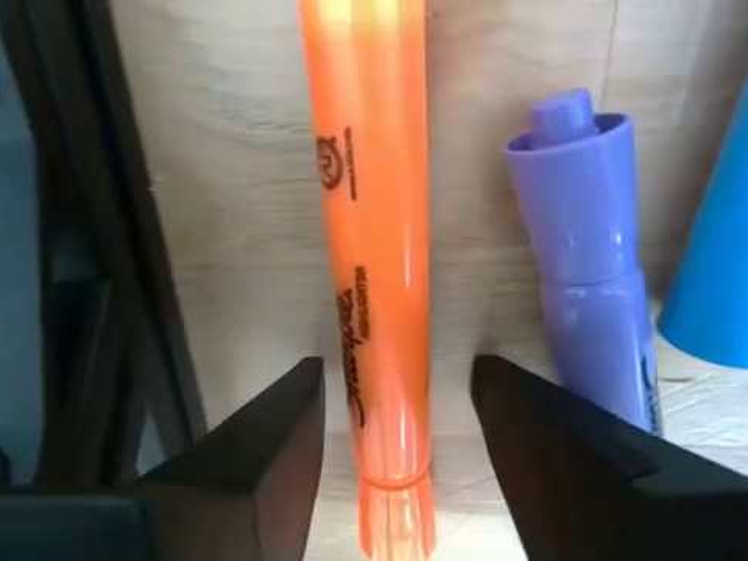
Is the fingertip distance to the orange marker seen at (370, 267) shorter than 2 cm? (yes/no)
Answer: no
